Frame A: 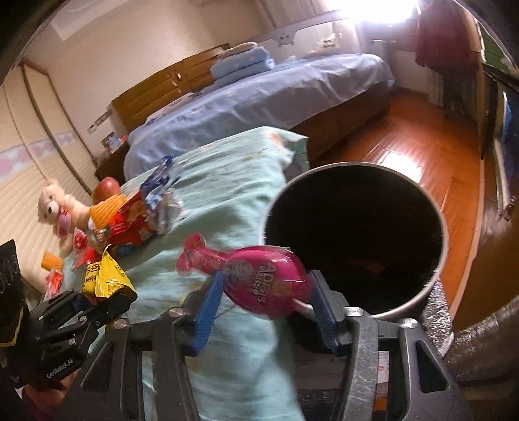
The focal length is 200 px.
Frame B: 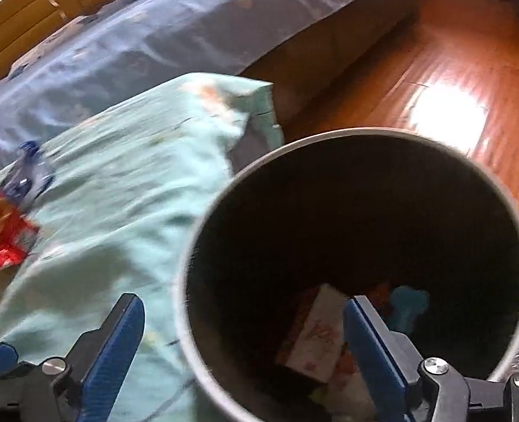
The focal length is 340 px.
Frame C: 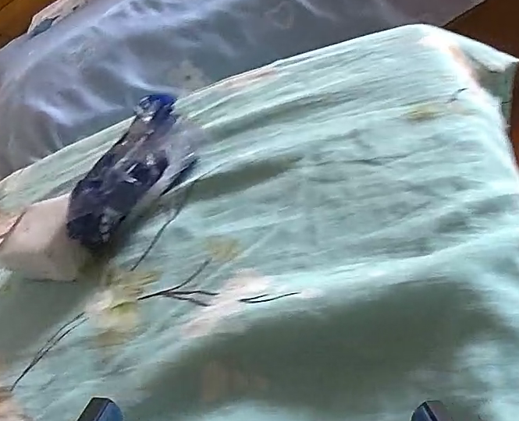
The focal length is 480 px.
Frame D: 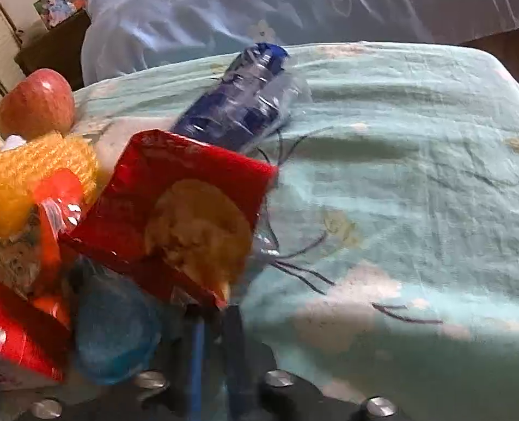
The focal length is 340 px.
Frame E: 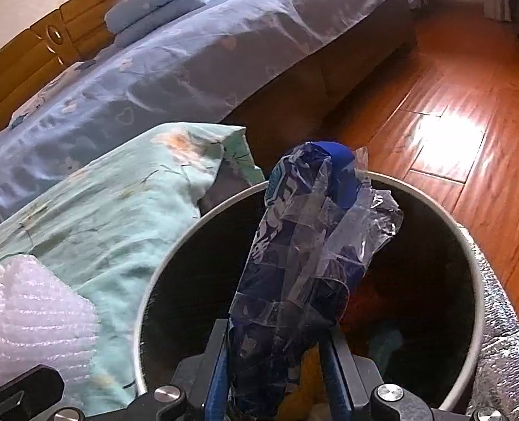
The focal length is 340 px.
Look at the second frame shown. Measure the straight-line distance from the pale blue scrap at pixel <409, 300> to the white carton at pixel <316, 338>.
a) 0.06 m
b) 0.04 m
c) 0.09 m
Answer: c
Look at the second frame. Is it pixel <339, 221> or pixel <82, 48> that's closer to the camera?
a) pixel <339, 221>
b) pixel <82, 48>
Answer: a
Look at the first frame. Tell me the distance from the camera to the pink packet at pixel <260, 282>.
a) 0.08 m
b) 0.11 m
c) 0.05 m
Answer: b
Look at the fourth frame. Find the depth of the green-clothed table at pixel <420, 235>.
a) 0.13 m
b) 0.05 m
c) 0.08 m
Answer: a
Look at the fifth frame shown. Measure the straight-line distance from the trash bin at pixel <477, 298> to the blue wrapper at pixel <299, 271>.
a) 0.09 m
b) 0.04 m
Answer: a
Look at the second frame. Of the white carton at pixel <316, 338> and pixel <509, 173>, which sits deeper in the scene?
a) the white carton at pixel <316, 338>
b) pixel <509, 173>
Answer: b
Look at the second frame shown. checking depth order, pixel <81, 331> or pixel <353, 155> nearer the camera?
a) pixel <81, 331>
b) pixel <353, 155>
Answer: a
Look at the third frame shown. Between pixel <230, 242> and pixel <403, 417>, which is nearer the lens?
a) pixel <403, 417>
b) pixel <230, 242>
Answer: a
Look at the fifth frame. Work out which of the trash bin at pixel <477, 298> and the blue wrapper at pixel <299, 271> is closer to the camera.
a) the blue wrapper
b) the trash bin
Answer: a
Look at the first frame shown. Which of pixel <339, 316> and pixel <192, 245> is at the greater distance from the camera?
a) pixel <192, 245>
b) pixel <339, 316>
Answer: a
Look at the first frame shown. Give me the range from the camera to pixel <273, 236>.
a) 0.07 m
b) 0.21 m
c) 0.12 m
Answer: b
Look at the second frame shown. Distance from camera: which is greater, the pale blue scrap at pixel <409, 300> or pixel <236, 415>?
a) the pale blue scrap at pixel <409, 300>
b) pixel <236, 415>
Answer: a
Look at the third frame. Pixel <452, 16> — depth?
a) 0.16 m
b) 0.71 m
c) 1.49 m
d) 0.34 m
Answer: b
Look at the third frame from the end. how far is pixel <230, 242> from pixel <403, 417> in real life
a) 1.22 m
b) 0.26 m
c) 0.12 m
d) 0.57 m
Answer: c
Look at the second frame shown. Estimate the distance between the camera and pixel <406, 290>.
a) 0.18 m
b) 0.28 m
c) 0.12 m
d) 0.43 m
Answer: b
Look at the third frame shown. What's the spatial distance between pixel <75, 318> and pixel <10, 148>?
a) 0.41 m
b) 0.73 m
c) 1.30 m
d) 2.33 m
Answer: a
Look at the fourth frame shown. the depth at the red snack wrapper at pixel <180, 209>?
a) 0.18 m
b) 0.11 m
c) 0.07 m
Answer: b
